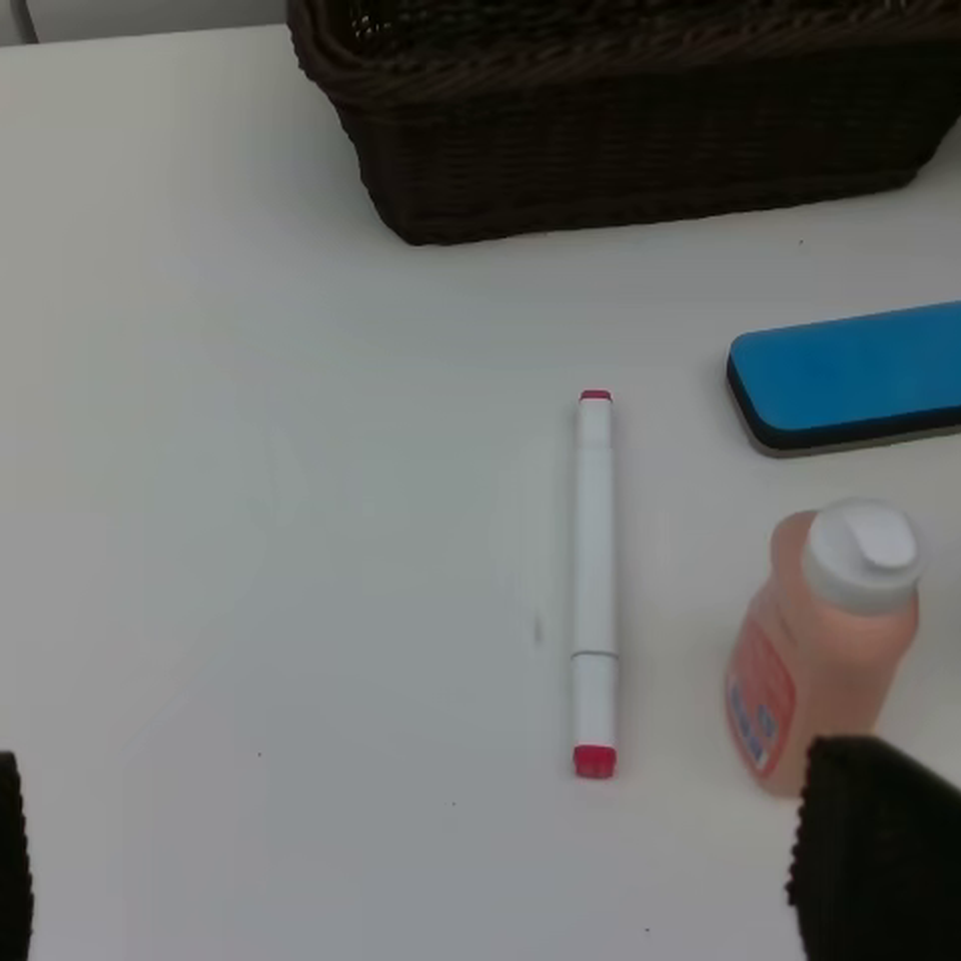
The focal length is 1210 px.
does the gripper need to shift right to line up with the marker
yes
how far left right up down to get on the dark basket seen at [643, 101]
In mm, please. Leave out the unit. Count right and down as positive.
(+101, -29)
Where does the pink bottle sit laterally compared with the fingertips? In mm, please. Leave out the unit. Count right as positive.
+110
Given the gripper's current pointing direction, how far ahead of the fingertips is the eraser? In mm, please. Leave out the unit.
333
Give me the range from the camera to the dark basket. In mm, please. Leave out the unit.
462
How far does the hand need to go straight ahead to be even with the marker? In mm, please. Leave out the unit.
260
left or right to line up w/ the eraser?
right
